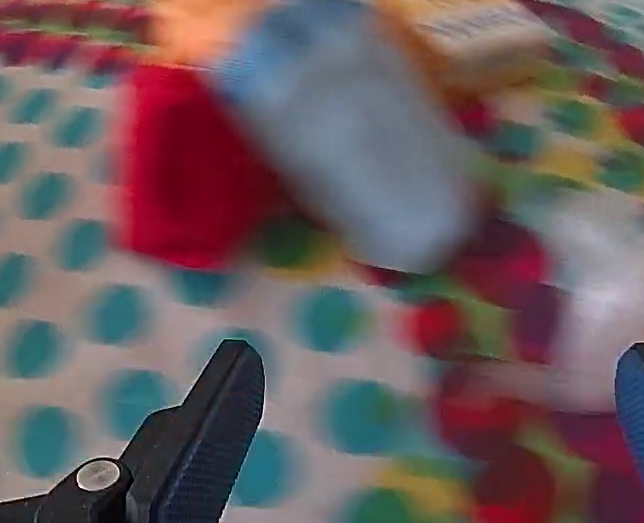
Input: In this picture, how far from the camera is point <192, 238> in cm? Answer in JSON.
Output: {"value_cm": 17.0}
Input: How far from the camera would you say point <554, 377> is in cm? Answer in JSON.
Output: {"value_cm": 16.4}
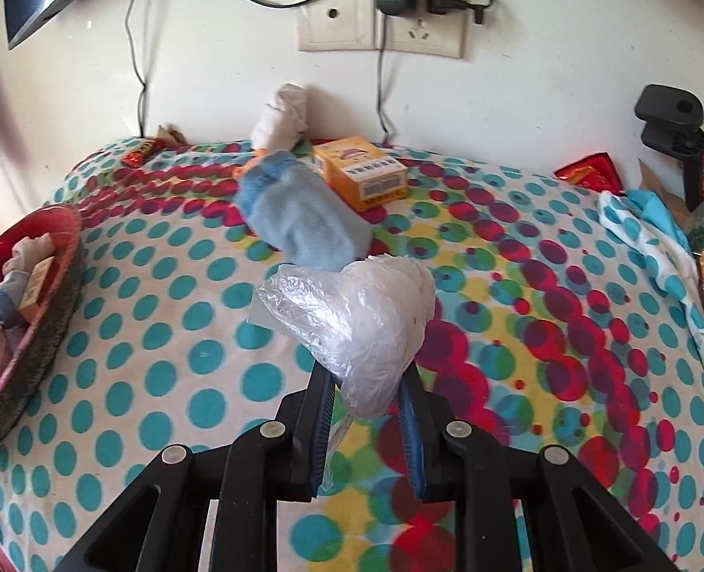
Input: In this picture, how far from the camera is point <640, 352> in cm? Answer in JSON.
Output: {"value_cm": 13.5}
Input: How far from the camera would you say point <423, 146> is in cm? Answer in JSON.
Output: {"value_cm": 25.1}
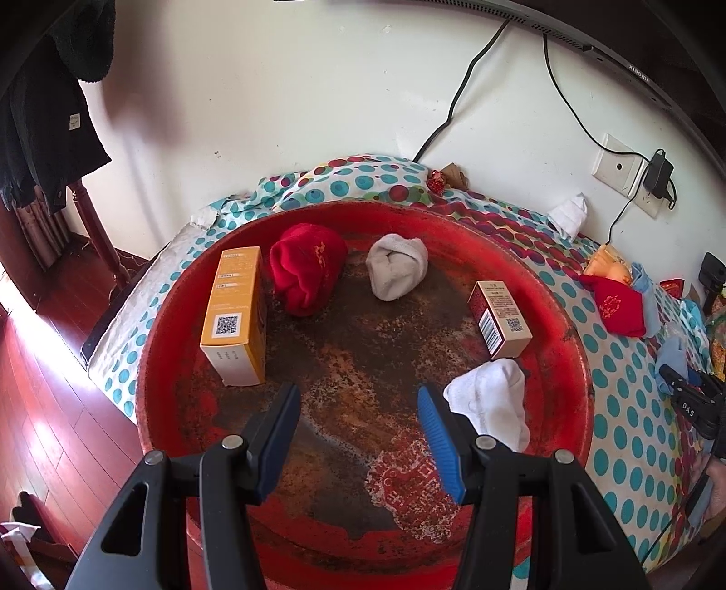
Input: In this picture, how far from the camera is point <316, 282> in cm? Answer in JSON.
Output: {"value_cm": 18.2}
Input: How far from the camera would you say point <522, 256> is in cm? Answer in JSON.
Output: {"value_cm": 31.2}
